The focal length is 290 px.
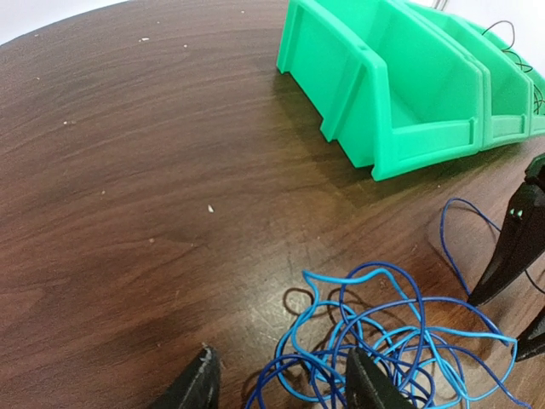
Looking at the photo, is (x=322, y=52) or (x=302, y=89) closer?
(x=322, y=52)

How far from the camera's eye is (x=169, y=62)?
0.234 metres

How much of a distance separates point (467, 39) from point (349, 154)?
0.249 meters

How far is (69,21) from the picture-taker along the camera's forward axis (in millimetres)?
278

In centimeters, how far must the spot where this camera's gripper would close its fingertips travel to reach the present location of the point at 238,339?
4.3

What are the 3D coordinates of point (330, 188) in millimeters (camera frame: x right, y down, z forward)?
(33, -16, 184)

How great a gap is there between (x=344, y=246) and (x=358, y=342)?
56 millimetres

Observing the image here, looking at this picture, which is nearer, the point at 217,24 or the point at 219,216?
the point at 219,216

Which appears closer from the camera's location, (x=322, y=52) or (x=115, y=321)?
(x=115, y=321)

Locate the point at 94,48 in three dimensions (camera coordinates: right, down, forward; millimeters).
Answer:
(-208, -185, 240)

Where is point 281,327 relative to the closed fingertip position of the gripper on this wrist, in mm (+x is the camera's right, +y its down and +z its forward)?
(0, 4, 43)

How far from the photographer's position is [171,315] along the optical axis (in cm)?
13.0

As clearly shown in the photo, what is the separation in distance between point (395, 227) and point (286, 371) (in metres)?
0.112

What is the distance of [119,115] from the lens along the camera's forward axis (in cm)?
19.1

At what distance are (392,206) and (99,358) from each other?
0.198 metres

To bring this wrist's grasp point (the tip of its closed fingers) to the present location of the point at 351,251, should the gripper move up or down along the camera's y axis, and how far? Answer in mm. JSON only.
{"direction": "up", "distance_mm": 30}

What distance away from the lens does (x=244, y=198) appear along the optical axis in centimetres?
17.0

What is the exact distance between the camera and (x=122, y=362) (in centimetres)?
11.3

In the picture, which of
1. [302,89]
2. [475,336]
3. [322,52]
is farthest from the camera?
[302,89]

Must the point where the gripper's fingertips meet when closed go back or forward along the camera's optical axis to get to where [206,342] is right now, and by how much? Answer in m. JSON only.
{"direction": "forward", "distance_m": 0.033}

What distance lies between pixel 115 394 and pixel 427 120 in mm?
302

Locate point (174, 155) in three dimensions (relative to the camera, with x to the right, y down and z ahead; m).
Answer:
(-0.069, -0.038, 0.179)

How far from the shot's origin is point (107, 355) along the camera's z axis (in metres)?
0.113

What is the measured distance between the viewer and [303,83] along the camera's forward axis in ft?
0.744

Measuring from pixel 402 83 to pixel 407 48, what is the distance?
3.6cm

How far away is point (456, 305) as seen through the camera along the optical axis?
155mm

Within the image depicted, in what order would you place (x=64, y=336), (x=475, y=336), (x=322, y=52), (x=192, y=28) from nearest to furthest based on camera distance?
(x=64, y=336) → (x=475, y=336) → (x=322, y=52) → (x=192, y=28)
